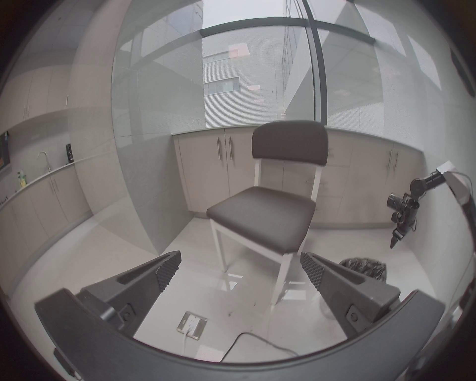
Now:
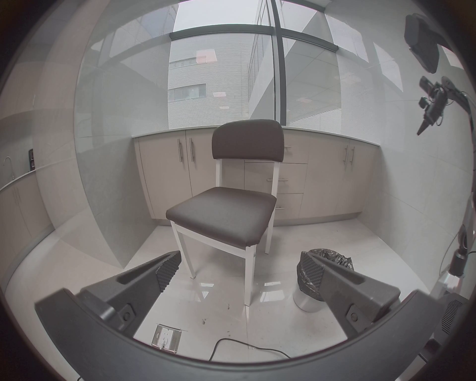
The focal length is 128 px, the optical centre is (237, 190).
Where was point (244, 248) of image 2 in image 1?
[282, 255]
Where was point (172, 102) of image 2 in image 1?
[207, 96]
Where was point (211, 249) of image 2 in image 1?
[245, 247]
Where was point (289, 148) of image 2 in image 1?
[331, 150]
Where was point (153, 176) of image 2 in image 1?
[192, 172]
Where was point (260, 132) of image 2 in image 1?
[303, 133]
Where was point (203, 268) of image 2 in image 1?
[234, 263]
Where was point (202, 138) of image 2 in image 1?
[241, 136]
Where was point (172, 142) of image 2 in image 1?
[211, 140]
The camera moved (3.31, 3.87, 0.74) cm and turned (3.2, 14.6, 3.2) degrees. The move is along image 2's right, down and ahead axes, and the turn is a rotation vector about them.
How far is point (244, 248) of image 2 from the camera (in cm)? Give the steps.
Match in image 1: (282, 255)
Lens distortion: too large to triangulate
Depth by eye ≈ 35.5 cm
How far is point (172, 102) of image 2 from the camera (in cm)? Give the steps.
Match in image 1: (207, 96)
Lens distortion: too large to triangulate
Depth by eye ≈ 109.8 cm
